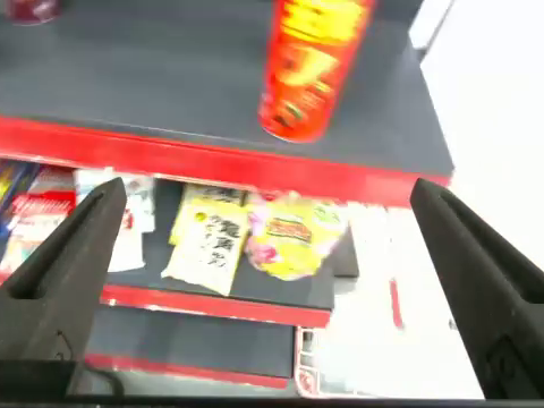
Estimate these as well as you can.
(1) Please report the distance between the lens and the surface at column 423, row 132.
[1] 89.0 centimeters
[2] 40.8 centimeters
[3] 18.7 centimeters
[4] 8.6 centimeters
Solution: [2] 40.8 centimeters
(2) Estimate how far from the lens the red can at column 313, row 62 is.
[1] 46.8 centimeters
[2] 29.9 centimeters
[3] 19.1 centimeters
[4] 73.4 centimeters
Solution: [2] 29.9 centimeters
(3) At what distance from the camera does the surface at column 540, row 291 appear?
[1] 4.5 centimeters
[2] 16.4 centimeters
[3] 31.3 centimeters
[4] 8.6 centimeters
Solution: [4] 8.6 centimeters
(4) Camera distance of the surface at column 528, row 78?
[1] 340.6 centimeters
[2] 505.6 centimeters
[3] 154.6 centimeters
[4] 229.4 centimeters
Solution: [4] 229.4 centimeters
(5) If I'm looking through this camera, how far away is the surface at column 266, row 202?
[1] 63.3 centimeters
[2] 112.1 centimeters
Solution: [1] 63.3 centimeters
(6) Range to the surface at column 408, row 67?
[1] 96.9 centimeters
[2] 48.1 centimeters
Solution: [2] 48.1 centimeters
